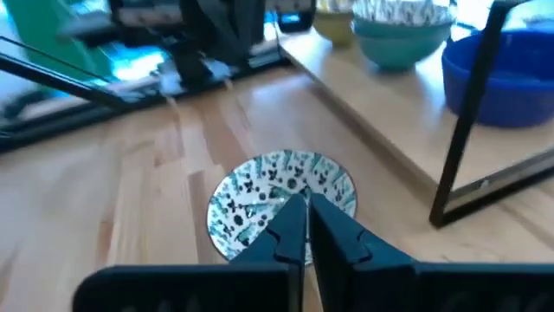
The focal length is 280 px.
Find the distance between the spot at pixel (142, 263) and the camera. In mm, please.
roughly 266 mm

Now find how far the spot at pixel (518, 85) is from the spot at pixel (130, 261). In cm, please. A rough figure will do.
roughly 37 cm

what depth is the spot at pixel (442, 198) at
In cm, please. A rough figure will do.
roughly 22 cm

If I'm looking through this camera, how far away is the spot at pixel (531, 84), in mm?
roughly 222 mm

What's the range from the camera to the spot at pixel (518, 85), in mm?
roughly 224 mm

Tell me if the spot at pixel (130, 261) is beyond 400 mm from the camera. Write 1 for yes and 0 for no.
0

